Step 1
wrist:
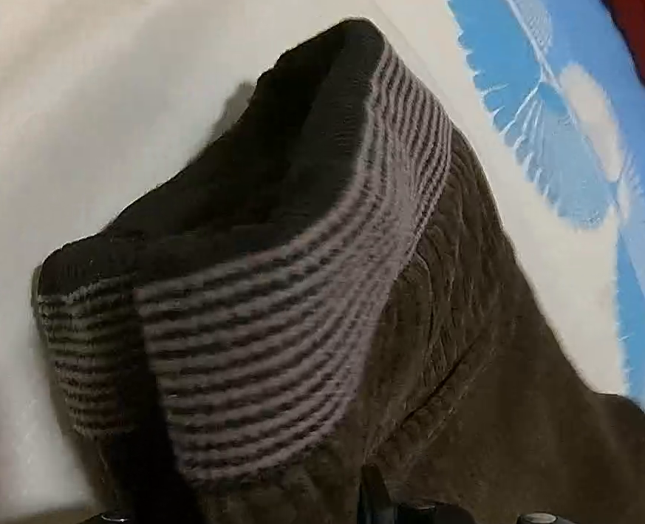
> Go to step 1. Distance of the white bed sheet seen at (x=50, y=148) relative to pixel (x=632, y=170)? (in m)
About 0.610 m
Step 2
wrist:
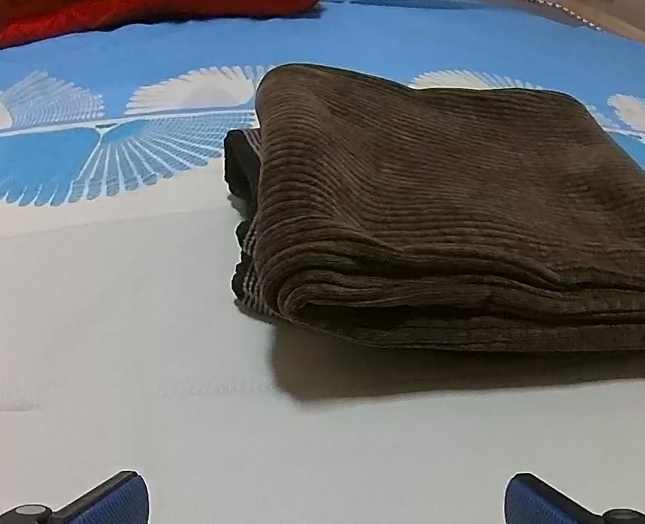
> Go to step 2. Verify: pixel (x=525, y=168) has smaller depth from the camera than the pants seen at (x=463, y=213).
No
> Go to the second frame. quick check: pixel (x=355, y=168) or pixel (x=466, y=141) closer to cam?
Pixel (x=355, y=168)
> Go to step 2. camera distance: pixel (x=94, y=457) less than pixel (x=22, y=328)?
Yes
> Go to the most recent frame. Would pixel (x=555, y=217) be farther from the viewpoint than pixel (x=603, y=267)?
Yes
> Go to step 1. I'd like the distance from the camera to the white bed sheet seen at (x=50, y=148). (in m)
About 0.141 m
